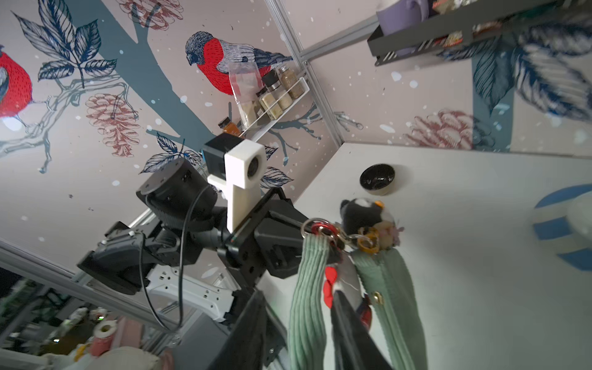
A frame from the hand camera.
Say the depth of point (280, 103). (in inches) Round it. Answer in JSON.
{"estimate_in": 30}
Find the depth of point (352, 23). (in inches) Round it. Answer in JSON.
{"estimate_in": 26}
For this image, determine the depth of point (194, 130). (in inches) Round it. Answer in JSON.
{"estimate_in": 28}
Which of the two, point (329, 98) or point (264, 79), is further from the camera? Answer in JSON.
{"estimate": "point (329, 98)"}
